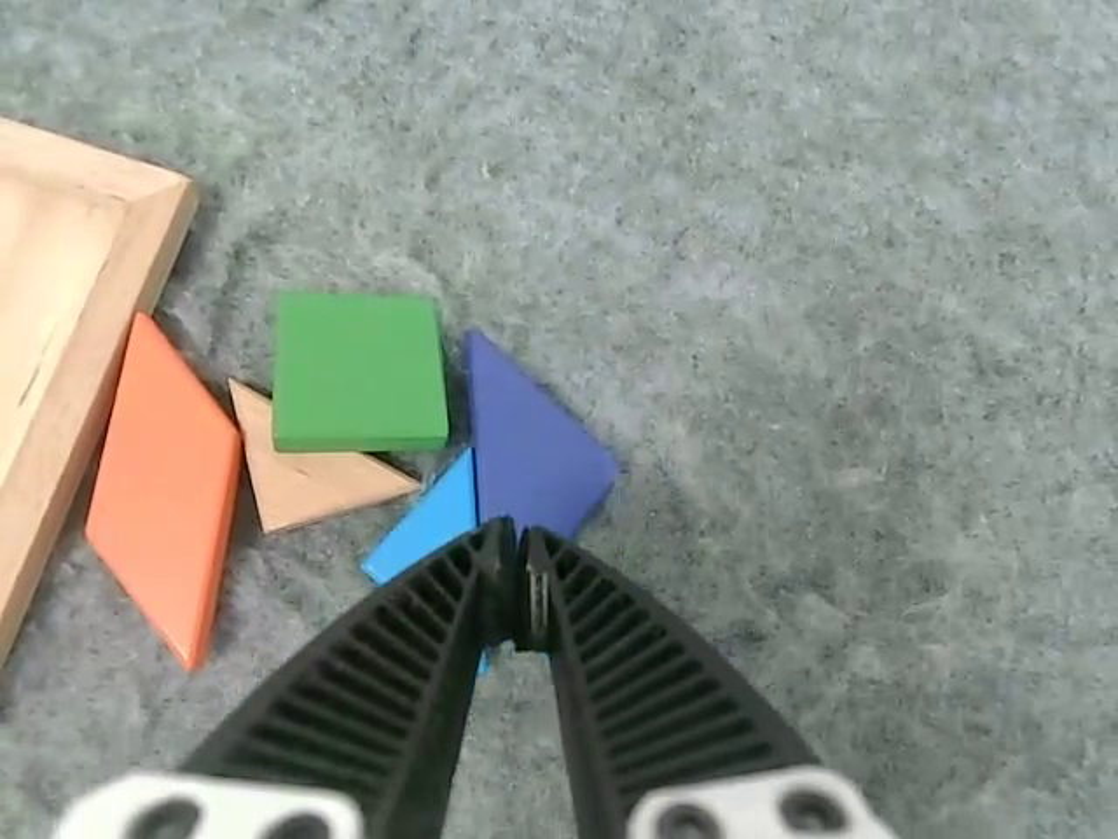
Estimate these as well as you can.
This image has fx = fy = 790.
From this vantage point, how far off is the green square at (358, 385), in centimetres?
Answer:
16.6
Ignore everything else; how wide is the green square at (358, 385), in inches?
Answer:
1.3
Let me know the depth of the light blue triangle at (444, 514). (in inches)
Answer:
6.6
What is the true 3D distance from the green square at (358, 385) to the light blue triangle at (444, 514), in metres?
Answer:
0.033
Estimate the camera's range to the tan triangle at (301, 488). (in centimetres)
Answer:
16.6
